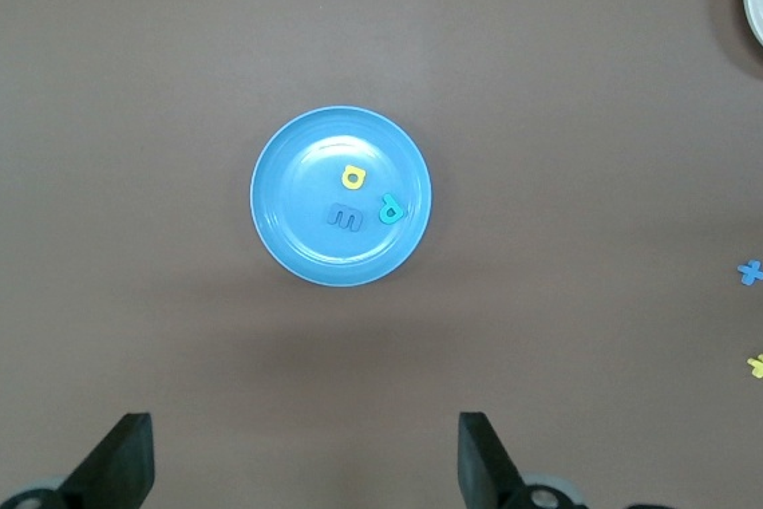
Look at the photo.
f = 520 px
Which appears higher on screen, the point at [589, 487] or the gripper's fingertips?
The gripper's fingertips

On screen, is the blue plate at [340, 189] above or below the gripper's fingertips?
Above

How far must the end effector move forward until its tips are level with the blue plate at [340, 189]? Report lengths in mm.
426 millimetres

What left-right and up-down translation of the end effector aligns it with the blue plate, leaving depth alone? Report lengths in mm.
Right 10 millimetres, up 68 millimetres

